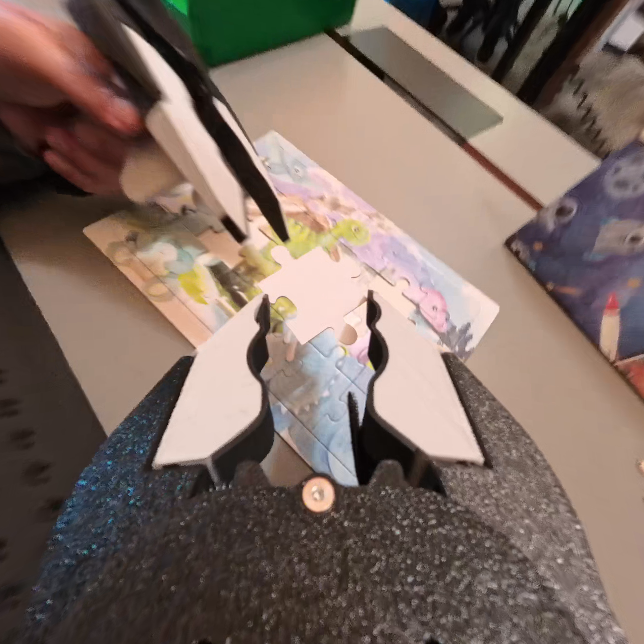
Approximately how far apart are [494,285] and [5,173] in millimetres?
410

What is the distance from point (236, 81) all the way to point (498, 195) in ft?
1.126

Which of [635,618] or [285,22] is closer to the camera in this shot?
[635,618]

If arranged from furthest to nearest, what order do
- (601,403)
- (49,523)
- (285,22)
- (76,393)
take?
1. (285,22)
2. (601,403)
3. (76,393)
4. (49,523)

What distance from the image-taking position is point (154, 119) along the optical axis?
0.122 meters

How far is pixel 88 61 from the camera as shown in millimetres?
132

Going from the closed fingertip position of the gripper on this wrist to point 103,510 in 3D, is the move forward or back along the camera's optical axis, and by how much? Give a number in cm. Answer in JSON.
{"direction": "back", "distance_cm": 9.9}

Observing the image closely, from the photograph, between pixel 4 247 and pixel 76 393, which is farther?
pixel 4 247

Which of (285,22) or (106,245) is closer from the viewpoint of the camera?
(106,245)

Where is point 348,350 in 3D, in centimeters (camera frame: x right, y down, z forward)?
(2.1, 2.3, 21.6)

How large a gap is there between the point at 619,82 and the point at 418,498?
3546mm

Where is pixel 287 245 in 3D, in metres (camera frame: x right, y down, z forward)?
(-0.031, -0.070, 0.247)

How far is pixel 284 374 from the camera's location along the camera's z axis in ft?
0.661

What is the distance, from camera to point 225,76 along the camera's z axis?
1.075ft

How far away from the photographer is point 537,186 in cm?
33.6

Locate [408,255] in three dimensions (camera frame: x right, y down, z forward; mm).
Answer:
(84, -65, 264)

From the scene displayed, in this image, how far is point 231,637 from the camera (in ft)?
0.120

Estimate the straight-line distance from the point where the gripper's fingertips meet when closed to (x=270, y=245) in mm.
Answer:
115

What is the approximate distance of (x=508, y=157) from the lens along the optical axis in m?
0.350

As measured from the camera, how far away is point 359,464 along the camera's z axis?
18.5 cm

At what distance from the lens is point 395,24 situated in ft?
1.458

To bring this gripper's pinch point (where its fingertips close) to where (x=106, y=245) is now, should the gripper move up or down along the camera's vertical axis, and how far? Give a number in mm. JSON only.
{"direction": "up", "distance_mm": 47}

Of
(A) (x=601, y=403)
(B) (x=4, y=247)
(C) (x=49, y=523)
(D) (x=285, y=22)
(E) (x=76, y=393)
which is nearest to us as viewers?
(C) (x=49, y=523)

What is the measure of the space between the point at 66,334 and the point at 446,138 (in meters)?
0.447

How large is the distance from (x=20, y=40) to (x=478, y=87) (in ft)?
1.708

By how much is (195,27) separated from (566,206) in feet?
1.358

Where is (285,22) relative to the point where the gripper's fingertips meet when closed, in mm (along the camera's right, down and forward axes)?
(-46, -373, 198)
